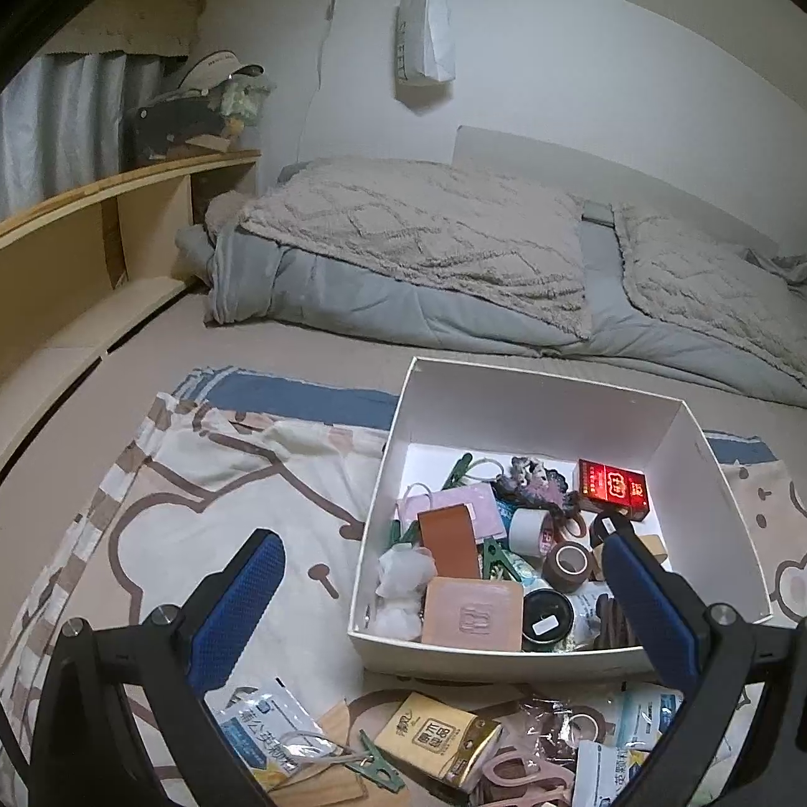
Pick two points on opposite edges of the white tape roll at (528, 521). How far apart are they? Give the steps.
Physical size ≈ 4.2 cm
Edges: (522, 556), (531, 509)
Size in pixels = sqrt((531 - 522)^2 + (556 - 509)^2) = 48 px
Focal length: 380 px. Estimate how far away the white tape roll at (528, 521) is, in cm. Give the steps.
Distance = focal length * physical size / size in pixels = 380 * 4.2 / 48 = 33.2 cm
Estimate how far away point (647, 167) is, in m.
0.79
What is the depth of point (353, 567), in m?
0.32
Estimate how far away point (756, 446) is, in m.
0.53
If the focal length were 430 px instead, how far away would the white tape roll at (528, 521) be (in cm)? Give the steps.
Distance = focal length * physical size / size in pixels = 430 * 4.2 / 48 = 37.6 cm
